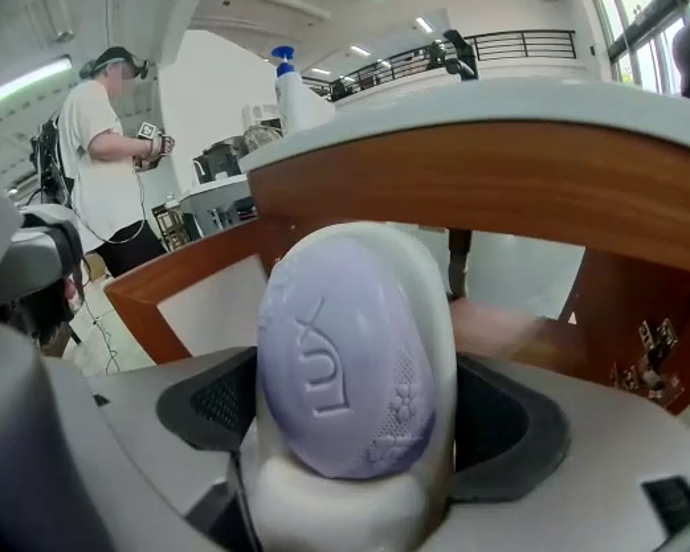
In the comparison between the point at (519, 133) and the point at (243, 89), the closer to the camera is the point at (519, 133).
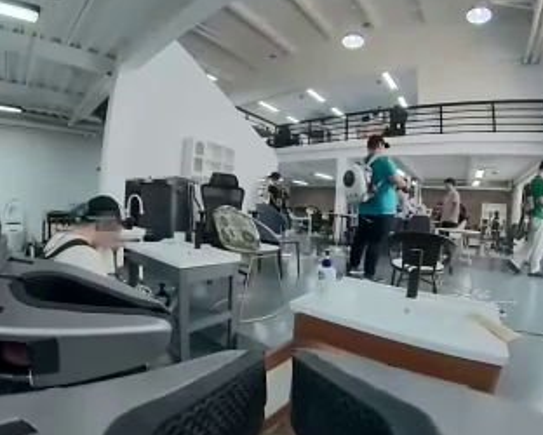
In the comparison between the point at (84, 37) and the point at (434, 107), the closer to the camera is the point at (84, 37).
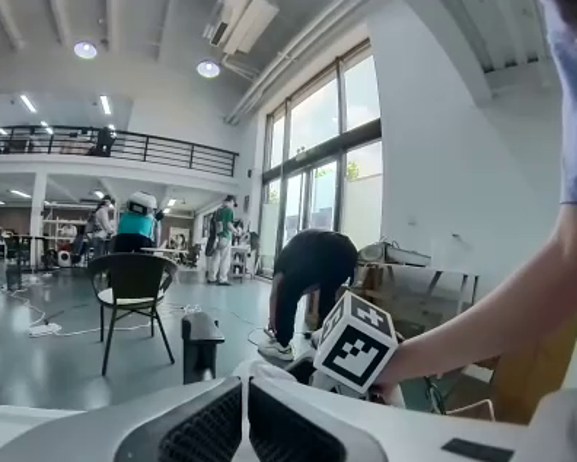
In the comparison between the point at (217, 305) and the point at (207, 169), the closer to the camera is the point at (217, 305).
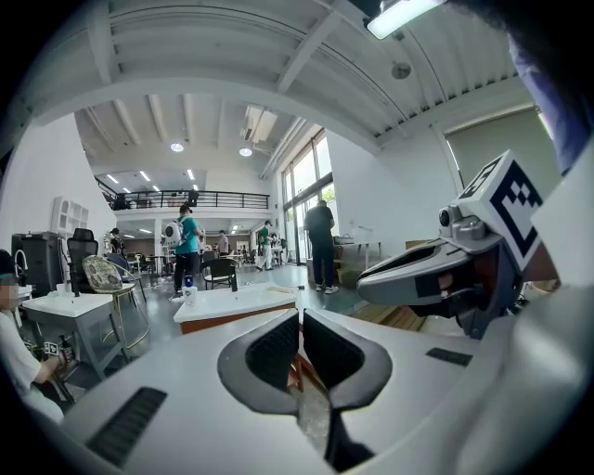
In the comparison between the point at (384, 206) and the point at (428, 216), the closer to the camera is the point at (428, 216).
